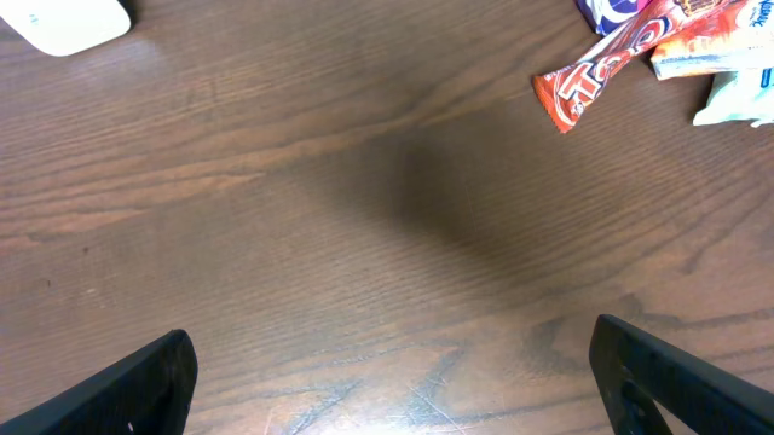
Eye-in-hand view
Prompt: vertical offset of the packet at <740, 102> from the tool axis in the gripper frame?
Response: Up by 2.7 centimetres.

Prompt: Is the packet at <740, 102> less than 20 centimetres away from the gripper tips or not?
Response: Nope.

